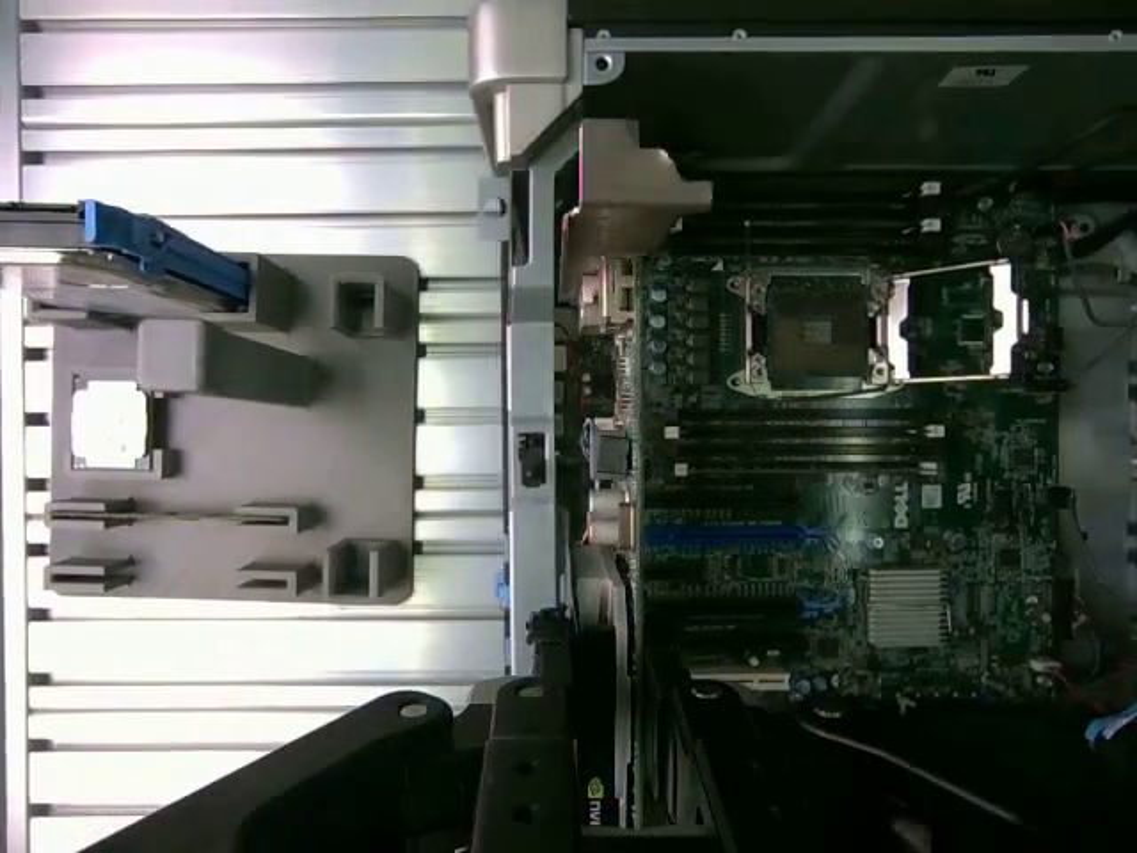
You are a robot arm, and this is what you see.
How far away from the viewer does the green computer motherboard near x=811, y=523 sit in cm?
40.3
